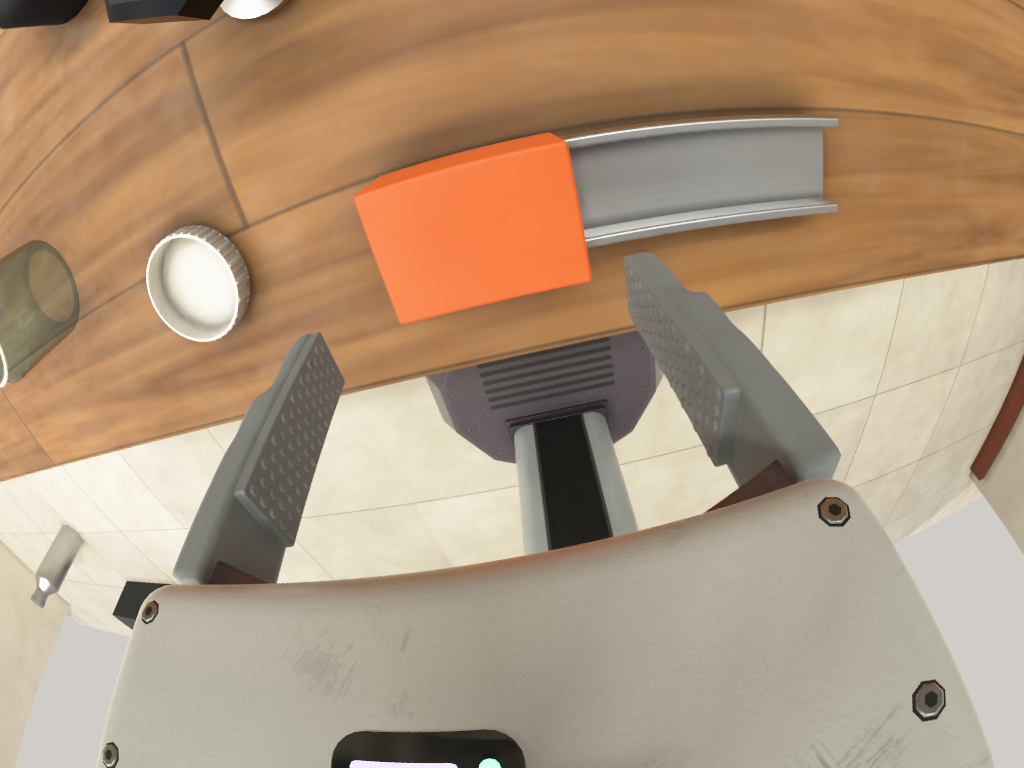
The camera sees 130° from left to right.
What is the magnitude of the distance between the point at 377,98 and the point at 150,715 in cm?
25.4

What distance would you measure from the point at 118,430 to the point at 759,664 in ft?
1.626

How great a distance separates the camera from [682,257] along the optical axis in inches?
10.21

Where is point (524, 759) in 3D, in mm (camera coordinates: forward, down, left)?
(30, 32, -1)

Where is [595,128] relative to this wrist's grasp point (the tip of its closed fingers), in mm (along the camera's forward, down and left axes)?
(69, -117, -57)

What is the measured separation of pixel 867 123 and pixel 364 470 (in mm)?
1493

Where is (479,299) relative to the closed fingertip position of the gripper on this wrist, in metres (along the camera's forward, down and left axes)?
(0.054, -0.017, 0.002)

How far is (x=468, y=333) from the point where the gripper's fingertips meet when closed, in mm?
142

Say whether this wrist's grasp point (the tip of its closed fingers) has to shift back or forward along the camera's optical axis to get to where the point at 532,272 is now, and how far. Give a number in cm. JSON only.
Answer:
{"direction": "forward", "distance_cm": 4.7}

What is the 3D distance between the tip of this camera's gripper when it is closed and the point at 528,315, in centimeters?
13.9

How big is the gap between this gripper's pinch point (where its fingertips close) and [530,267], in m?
0.058

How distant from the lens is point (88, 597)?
2347mm

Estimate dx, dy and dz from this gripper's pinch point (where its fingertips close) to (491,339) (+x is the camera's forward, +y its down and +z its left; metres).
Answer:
(0.144, -0.008, 0.001)

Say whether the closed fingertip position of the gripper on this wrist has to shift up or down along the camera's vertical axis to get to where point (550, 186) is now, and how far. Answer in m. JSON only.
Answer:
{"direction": "up", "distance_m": 0.059}

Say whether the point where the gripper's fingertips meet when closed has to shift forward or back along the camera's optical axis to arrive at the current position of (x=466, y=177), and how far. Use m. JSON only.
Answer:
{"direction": "forward", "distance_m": 0.022}

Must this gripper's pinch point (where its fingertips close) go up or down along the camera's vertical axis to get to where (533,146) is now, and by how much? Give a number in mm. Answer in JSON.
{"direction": "up", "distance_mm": 73}

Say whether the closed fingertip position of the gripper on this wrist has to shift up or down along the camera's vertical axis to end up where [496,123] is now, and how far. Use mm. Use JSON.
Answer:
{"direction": "up", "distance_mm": 116}

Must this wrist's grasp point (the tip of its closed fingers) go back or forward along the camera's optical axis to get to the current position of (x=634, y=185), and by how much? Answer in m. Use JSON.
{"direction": "forward", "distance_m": 0.072}

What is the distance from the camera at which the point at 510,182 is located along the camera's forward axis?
0.551ft

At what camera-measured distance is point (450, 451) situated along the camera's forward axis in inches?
54.52
